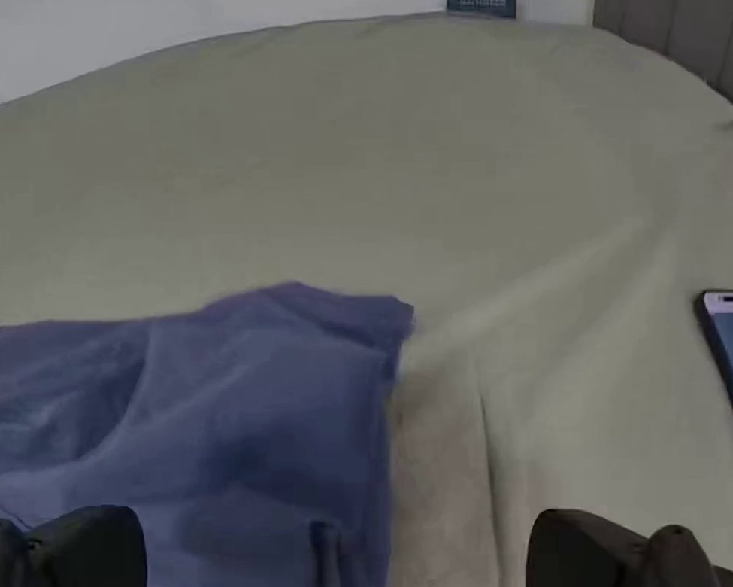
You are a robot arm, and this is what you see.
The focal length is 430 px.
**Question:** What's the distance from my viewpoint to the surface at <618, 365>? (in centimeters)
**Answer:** about 22.7 cm

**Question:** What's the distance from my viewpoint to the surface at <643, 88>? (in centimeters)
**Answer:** about 47.7 cm

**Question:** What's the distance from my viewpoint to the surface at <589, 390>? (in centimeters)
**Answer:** about 21.9 cm

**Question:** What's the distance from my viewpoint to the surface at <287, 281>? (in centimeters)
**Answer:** about 25.9 cm

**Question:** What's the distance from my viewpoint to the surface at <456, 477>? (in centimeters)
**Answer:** about 19.4 cm

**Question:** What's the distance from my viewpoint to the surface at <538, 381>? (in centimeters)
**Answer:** about 22.5 cm

